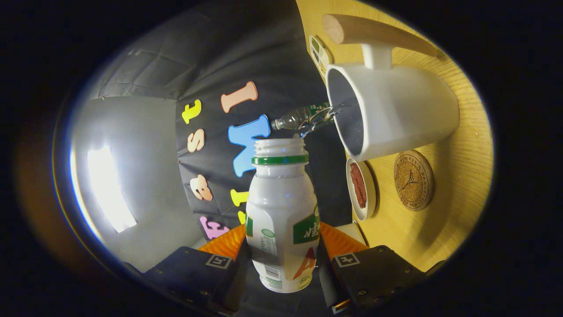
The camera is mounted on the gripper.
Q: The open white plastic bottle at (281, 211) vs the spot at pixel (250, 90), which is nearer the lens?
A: open white plastic bottle at (281, 211)
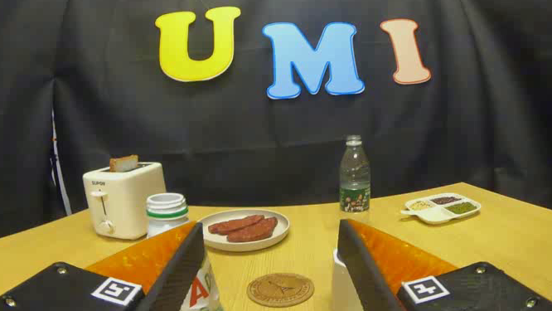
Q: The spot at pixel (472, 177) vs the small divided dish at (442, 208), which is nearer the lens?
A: small divided dish at (442, 208)
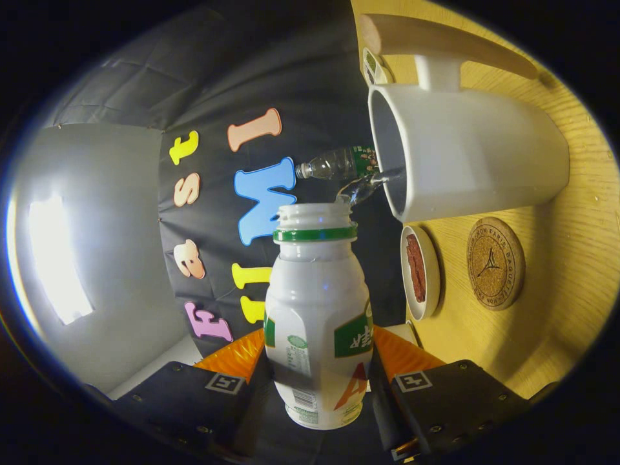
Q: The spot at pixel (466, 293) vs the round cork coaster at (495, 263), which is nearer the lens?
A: round cork coaster at (495, 263)
